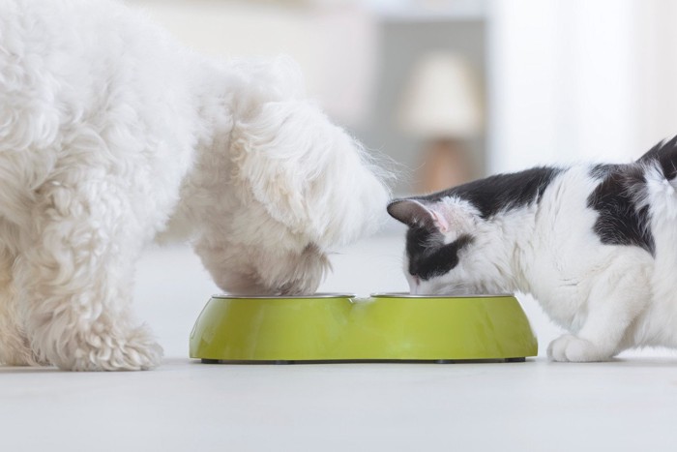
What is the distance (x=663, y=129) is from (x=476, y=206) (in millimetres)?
8309

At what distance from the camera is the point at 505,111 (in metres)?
12.7

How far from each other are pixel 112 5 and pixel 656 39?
940cm

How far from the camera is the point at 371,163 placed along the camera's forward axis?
425cm

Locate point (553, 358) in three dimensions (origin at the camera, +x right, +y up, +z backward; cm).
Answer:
(44, -27, -383)

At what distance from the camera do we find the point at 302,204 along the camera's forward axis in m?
3.72

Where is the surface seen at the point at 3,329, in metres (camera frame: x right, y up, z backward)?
(-0.70, -0.22, -3.92)

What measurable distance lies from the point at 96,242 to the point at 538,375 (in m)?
0.81

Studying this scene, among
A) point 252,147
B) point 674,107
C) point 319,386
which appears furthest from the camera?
point 674,107

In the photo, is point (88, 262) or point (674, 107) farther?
point (674, 107)

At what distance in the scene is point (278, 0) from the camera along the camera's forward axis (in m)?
13.0

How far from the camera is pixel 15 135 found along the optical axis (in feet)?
10.5

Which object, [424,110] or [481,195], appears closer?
[481,195]

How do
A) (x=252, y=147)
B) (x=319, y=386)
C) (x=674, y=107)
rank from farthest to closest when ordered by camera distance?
(x=674, y=107) → (x=252, y=147) → (x=319, y=386)

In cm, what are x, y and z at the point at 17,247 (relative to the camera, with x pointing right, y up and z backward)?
(-62, -4, -359)

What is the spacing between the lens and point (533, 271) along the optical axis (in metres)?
4.09

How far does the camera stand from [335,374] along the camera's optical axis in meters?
3.31

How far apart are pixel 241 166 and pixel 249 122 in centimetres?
10

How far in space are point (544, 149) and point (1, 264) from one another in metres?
8.84

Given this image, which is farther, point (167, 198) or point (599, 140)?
point (599, 140)

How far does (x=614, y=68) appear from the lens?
12.5 meters

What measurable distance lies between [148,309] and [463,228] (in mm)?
4507

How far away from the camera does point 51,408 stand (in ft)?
8.26
